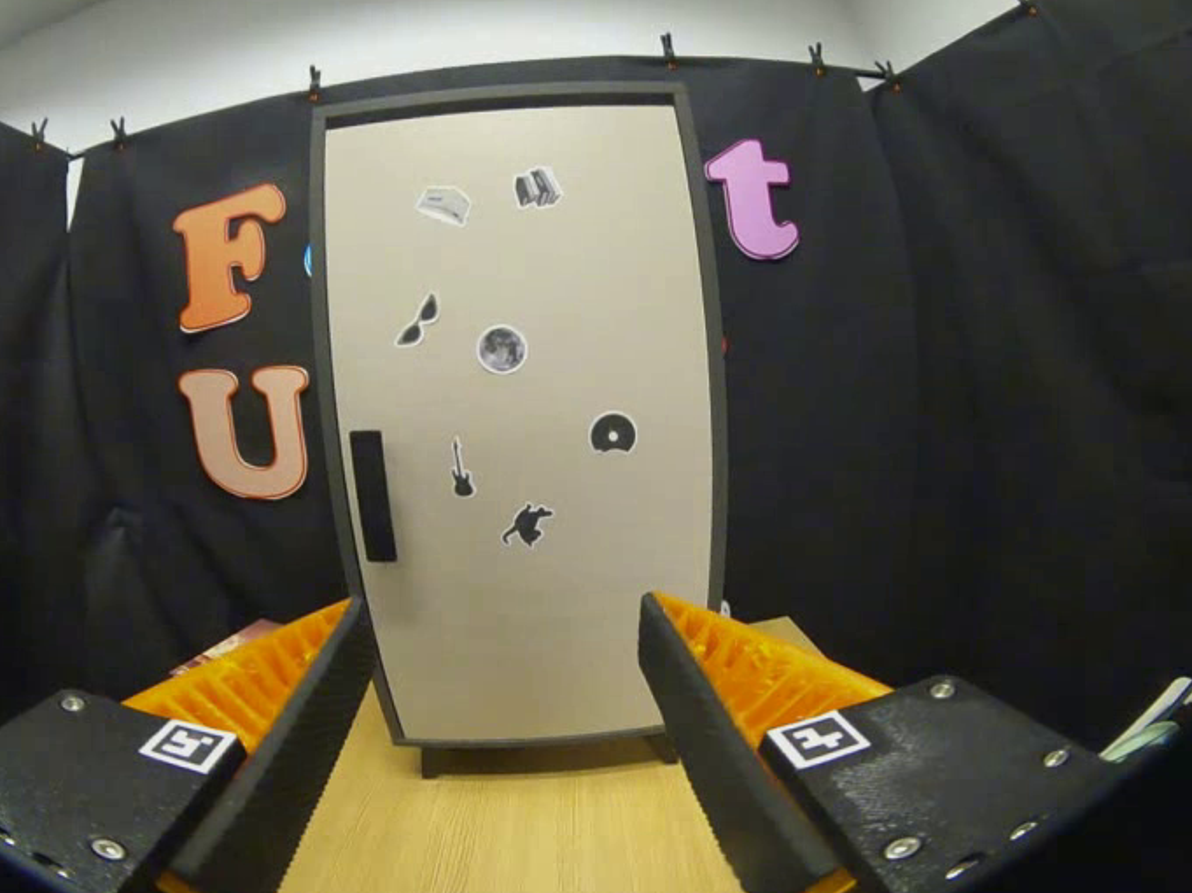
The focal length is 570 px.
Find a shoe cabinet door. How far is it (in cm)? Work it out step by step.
Pixel: (525, 415)
Edge pixels: (324, 429), (725, 394)
Apparent span = √((725 − 324)² + (429 − 394)²) = 403 px
Physical span ≈ 38.1 cm
Distance = focal length × physical span ÷ apparent span = 570 × 38.1 ÷ 403 = 53.9 cm
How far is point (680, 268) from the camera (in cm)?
50.7
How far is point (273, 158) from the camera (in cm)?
108.8
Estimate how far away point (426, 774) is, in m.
0.606
